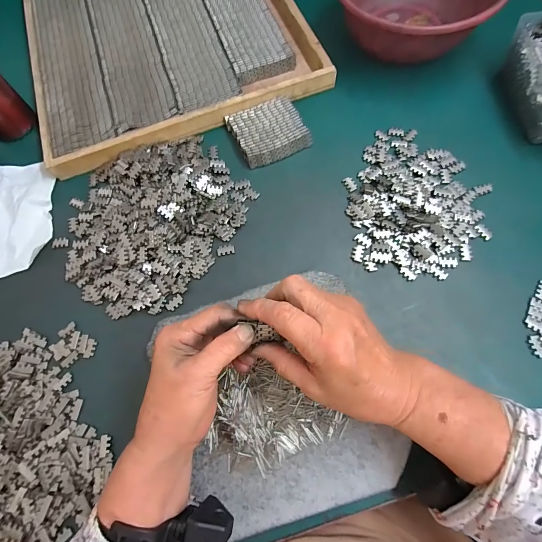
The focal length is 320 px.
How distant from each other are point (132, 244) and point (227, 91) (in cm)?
24.1

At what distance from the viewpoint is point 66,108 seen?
435 mm

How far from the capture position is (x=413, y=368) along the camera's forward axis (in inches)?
9.89

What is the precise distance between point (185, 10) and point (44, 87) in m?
0.242

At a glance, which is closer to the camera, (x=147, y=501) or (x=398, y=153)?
(x=147, y=501)

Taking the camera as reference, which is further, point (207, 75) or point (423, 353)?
point (207, 75)

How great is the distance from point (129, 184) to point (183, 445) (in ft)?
1.008

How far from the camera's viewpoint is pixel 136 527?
0.781 ft

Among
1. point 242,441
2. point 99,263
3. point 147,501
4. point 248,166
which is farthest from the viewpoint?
point 248,166

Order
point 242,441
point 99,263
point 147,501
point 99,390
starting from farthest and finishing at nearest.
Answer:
point 99,263 > point 99,390 > point 242,441 > point 147,501

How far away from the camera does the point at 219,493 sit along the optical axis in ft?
0.967

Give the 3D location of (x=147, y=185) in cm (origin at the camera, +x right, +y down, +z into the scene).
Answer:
(-15.3, -10.6, 39.3)

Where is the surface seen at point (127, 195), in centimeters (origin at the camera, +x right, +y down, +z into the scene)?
(-17.9, -9.4, 39.7)

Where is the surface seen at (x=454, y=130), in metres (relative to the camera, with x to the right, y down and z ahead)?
(0.237, -0.182, 0.417)

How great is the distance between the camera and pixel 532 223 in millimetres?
371

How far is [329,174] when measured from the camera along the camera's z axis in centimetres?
40.8

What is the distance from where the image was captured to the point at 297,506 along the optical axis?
289 mm

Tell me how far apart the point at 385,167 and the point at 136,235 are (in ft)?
1.024

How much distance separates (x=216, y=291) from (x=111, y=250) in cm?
13.7

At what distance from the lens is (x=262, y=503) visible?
291mm

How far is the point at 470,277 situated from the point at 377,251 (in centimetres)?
10.0

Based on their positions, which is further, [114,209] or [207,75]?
[207,75]

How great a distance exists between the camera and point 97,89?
442 millimetres
